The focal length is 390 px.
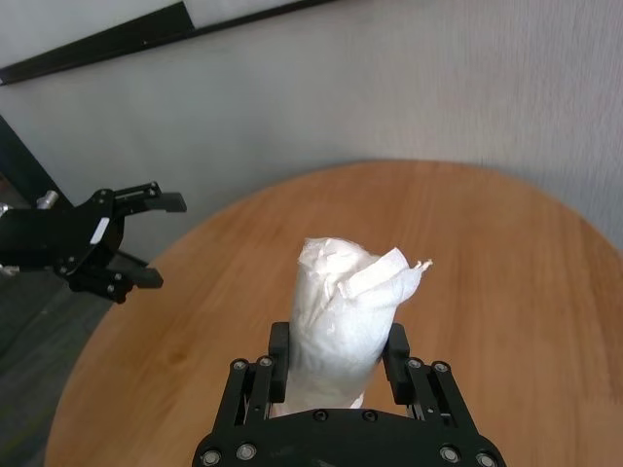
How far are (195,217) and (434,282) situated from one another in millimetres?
976

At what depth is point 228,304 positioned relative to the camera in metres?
0.461

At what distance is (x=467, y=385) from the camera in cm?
29.8

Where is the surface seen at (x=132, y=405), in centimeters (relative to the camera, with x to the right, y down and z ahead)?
(-18.0, 17.1, 38.3)

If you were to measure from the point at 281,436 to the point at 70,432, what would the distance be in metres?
0.383

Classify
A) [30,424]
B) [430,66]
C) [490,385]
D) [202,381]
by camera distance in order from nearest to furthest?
1. [490,385]
2. [202,381]
3. [430,66]
4. [30,424]

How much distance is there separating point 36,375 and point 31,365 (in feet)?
0.320

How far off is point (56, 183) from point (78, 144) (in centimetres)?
77.7

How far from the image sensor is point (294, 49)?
587 mm

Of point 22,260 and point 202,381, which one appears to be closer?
point 22,260

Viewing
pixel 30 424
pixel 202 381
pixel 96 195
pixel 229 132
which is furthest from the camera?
pixel 30 424

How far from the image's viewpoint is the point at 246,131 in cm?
78.6

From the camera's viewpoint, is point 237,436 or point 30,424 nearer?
point 237,436

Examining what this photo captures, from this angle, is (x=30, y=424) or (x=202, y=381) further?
(x=30, y=424)

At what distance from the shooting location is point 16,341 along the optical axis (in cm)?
202.3

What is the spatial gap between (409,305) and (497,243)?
0.392 feet

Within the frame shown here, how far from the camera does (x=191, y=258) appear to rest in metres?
0.563

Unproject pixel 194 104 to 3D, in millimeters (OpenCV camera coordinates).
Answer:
(-254, -284, 830)

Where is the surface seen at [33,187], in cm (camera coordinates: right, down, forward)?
(-148.4, -25.9, 203.0)

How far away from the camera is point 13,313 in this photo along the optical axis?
7.321 feet

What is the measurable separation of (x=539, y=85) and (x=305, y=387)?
0.437 metres

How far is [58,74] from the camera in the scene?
3.783 ft

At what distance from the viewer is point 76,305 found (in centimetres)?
211.1
